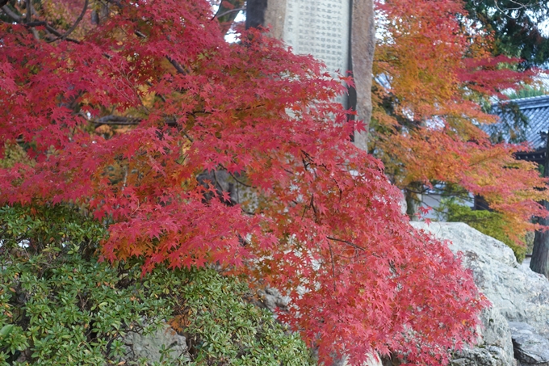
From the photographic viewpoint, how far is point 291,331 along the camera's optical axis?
4.51 metres

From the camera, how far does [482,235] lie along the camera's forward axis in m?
7.39

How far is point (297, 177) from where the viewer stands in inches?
162

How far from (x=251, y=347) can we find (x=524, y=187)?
7023 mm

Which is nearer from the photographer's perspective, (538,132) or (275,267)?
(275,267)

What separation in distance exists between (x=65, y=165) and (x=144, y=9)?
1794 mm

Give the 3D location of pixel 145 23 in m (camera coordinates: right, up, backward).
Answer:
(-1.14, 1.40, -4.65)

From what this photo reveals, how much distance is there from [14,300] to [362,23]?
15.2 ft

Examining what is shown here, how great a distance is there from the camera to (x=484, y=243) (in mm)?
7281

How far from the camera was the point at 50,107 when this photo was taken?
13.2 feet

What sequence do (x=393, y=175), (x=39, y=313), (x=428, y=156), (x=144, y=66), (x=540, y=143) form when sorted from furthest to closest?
(x=540, y=143) > (x=393, y=175) > (x=428, y=156) > (x=144, y=66) > (x=39, y=313)

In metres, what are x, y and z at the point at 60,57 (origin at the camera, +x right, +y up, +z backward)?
(-1.71, 1.00, -4.21)

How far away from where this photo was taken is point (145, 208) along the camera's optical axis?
124 inches

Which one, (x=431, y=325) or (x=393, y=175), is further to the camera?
(x=393, y=175)

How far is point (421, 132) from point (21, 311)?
706cm

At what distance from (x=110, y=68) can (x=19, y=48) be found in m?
0.99

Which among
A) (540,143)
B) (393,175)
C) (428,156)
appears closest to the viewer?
(428,156)

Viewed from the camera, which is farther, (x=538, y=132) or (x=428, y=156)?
(x=538, y=132)

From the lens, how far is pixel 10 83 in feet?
12.4

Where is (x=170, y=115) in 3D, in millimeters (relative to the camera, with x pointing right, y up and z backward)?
(-887, 573, -4504)

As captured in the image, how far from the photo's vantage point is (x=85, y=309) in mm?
3076

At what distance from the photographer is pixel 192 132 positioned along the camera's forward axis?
11.9 feet

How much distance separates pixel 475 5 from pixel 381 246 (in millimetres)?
8256
